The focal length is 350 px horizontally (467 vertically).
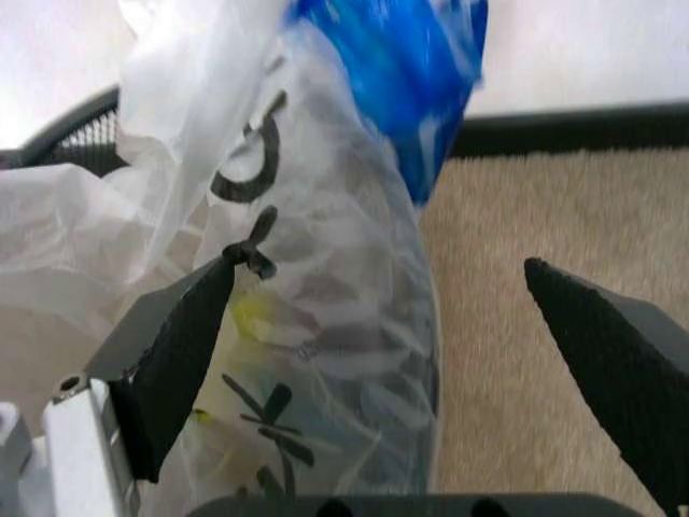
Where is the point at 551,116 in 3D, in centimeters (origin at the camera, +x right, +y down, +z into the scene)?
(24.9, -12.8, 40.5)

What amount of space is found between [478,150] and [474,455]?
27.4 cm

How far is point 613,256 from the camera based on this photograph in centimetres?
37.6

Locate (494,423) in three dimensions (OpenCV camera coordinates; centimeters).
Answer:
(15.1, 11.7, 33.8)

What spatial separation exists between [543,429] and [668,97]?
0.30m

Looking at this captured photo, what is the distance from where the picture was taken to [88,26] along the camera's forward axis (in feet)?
1.32

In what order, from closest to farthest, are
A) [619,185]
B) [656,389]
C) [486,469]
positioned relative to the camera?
[656,389] → [486,469] → [619,185]

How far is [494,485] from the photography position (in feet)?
1.04

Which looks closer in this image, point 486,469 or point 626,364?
point 626,364

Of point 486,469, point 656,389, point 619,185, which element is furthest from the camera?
point 619,185

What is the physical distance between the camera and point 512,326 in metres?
0.37

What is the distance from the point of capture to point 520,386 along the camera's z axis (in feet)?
1.13

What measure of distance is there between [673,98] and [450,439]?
1.202 feet

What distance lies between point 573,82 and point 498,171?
0.10 m

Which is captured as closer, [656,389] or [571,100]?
[656,389]

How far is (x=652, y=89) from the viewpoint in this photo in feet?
1.22

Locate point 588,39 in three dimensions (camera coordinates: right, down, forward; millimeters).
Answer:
(248, -166, 342)

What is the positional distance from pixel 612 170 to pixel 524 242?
0.13m

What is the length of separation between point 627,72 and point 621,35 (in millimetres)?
40

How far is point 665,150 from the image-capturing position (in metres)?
0.41

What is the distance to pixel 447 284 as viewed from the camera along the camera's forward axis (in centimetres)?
40.0

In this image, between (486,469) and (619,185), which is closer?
(486,469)

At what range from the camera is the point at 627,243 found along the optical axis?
0.38 meters
